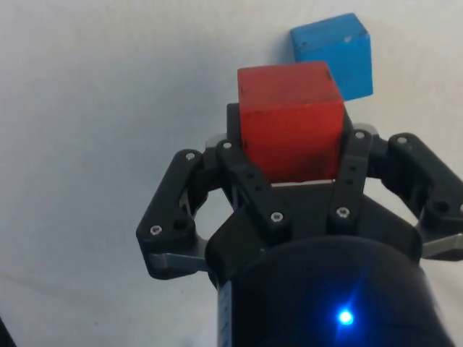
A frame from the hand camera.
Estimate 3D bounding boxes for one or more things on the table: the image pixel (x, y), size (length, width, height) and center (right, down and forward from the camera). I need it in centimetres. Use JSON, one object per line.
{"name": "blue cube", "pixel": [343, 42], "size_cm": [5.1, 5.0, 4.9], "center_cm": [7.7, -8.9, 34.7]}

